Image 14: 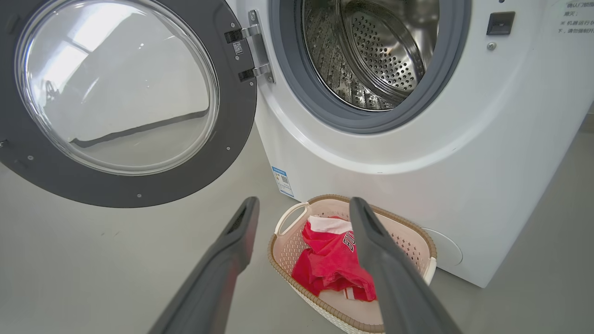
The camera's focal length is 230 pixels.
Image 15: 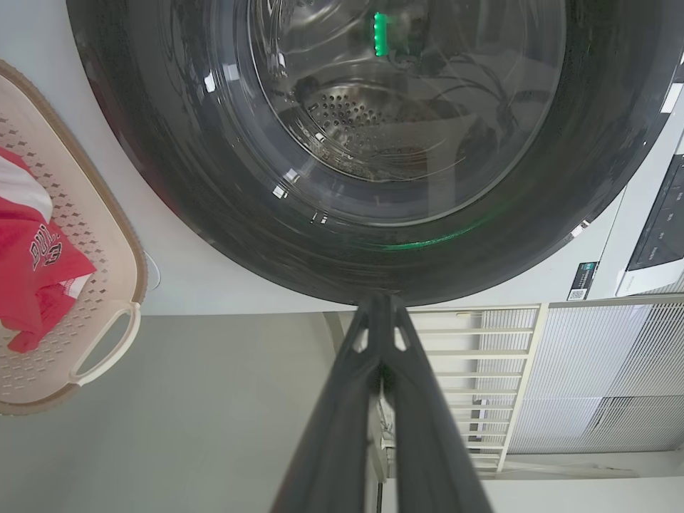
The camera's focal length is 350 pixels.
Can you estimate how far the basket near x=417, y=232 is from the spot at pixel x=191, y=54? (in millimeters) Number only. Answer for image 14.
553

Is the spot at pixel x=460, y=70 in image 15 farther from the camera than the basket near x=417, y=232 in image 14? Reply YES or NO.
NO

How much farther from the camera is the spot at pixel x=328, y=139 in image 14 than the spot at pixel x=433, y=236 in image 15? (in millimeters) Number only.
94

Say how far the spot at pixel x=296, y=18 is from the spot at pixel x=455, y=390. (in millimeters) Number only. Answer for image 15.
2022

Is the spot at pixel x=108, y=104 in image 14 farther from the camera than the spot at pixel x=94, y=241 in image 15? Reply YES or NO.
NO

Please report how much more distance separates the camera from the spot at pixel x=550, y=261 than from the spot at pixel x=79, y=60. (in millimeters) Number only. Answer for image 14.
135

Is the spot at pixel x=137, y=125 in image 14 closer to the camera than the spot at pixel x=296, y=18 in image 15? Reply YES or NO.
NO

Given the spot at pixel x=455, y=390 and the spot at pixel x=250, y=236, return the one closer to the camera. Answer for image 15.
spot at pixel x=250, y=236

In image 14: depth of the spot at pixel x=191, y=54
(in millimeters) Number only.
423

